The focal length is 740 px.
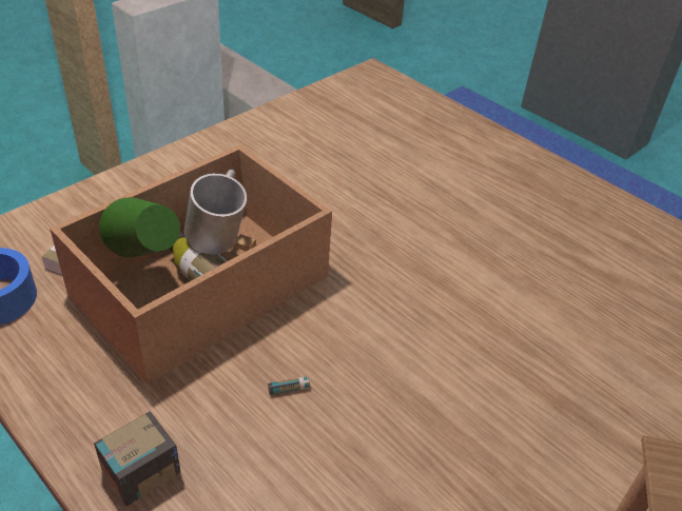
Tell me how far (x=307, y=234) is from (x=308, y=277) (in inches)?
3.24

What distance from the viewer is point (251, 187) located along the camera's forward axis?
1.094 m

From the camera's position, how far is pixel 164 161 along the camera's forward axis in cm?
124.3

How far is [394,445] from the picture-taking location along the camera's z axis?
0.858m

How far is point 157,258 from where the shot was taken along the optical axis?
106.2 centimetres

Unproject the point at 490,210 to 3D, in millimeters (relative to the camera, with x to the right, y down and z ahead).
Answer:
(242, -73, 1197)

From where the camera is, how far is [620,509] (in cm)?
58.7

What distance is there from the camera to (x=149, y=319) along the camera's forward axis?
2.749 ft

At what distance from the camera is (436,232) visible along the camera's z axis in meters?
1.148

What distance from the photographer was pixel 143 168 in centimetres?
122.6

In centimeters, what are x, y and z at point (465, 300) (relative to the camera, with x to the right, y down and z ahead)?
(17.5, 6.4, 104.0)

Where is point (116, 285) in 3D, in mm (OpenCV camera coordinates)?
(-311, 41, 1018)

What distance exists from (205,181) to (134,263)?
174 mm

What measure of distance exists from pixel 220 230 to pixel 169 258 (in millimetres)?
144

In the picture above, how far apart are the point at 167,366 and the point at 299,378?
165 millimetres

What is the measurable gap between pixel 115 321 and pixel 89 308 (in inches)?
3.31

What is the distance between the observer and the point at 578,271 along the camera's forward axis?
110.0 centimetres
